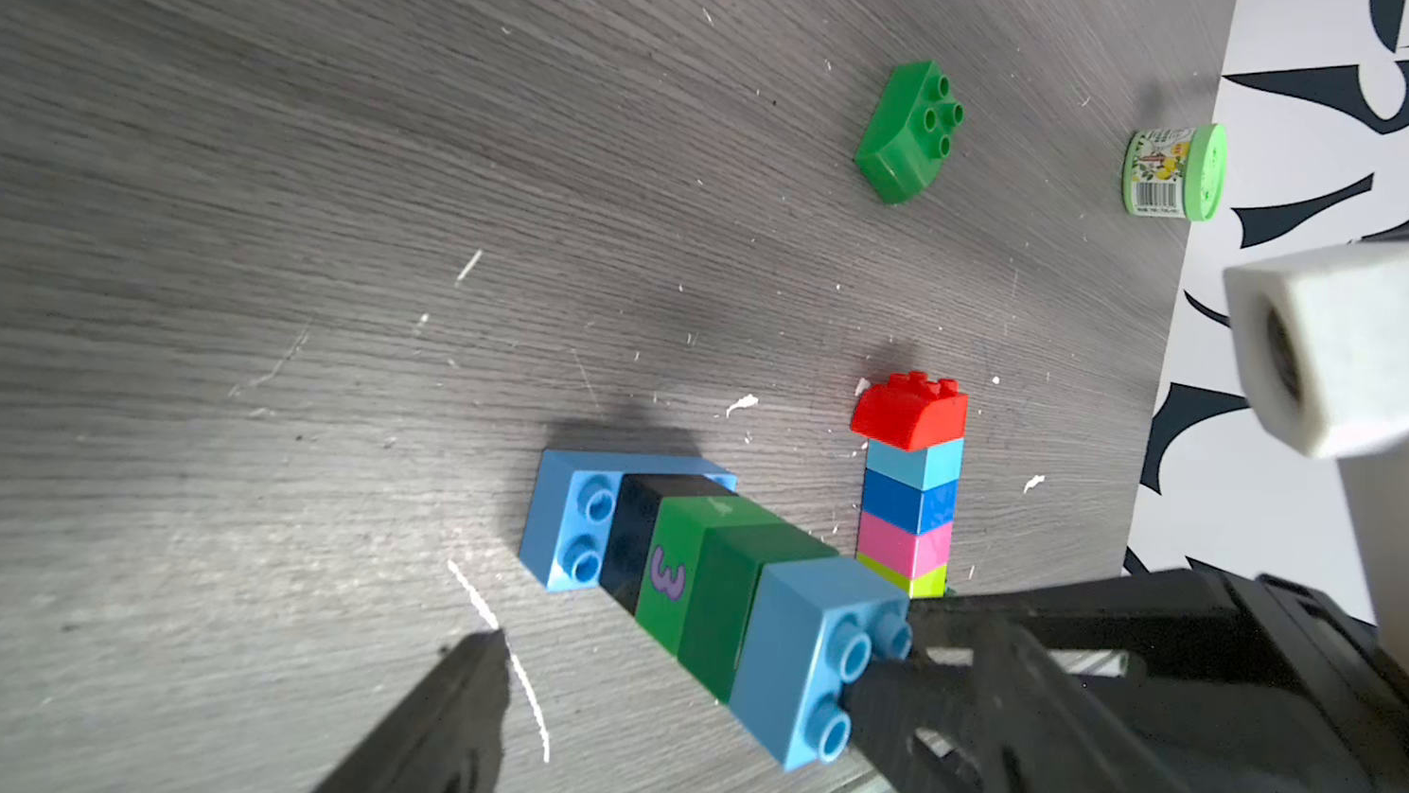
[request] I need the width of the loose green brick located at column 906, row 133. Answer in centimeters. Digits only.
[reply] 3.5
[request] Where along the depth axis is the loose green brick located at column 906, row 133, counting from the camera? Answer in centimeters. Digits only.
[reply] 25.7
